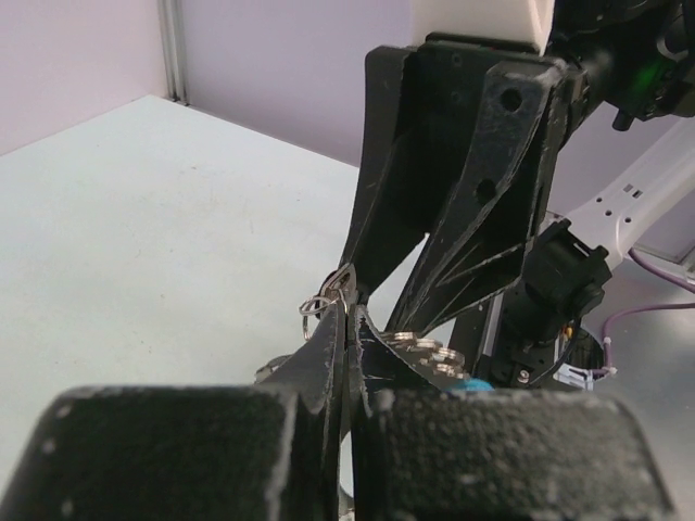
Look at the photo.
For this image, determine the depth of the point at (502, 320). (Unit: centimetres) Looks like 53.0 cm.
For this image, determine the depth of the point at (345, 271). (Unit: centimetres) Looks like 18.3 cm.
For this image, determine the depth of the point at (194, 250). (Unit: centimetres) Looks like 54.7 cm.
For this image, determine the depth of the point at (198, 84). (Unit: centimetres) Looks like 88.1 cm.
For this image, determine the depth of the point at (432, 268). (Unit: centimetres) Looks like 17.1 cm.
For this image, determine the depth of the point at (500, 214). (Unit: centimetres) Looks like 18.6 cm.
